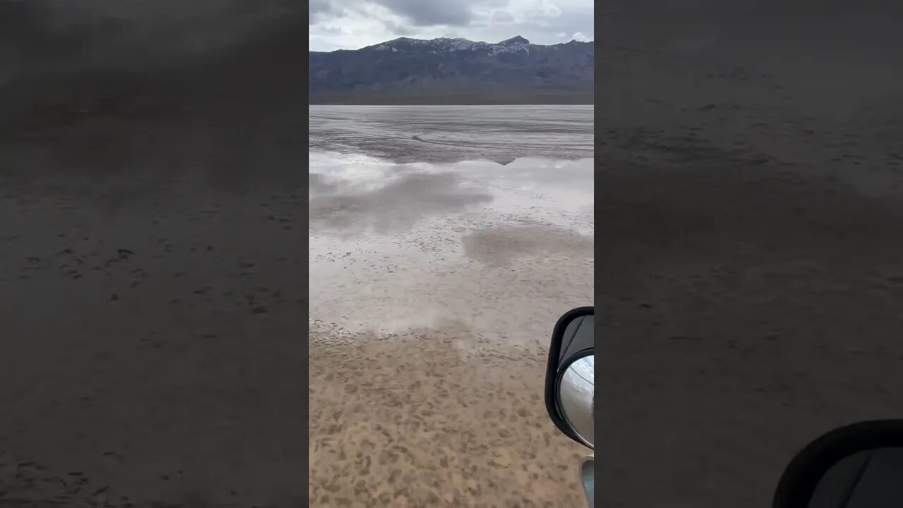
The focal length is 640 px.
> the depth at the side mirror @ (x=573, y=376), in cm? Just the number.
95.2
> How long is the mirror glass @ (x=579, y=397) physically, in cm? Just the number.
12.6
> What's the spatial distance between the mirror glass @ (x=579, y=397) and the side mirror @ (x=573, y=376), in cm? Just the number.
3.2
